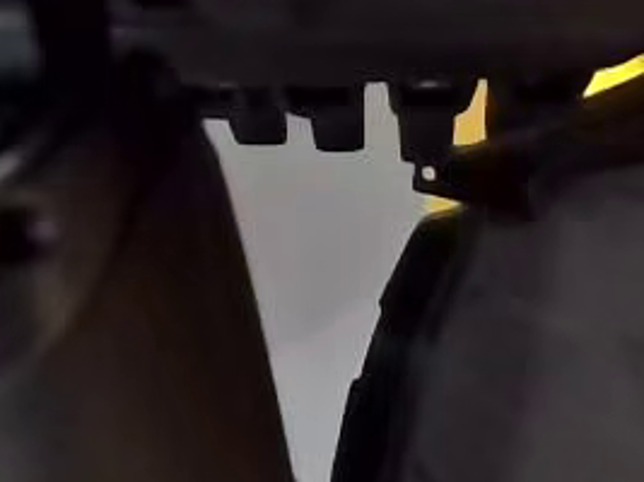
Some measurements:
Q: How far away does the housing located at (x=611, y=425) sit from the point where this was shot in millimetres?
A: Roughly 93 mm
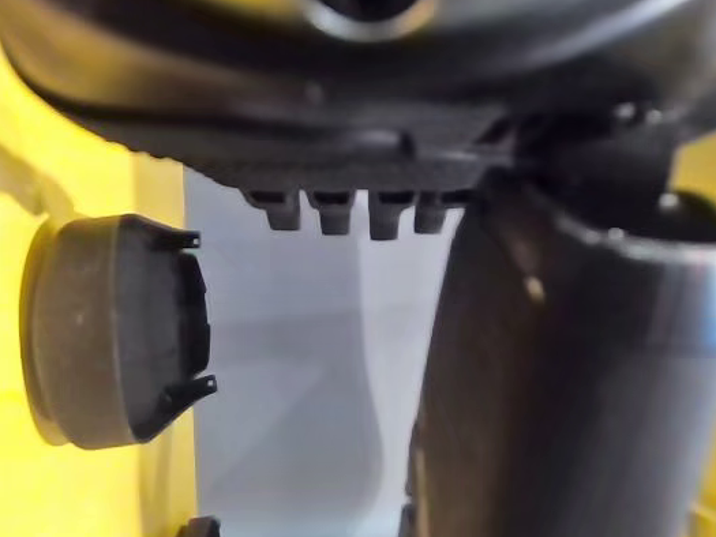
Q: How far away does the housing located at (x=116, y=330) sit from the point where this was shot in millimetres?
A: Roughly 225 mm
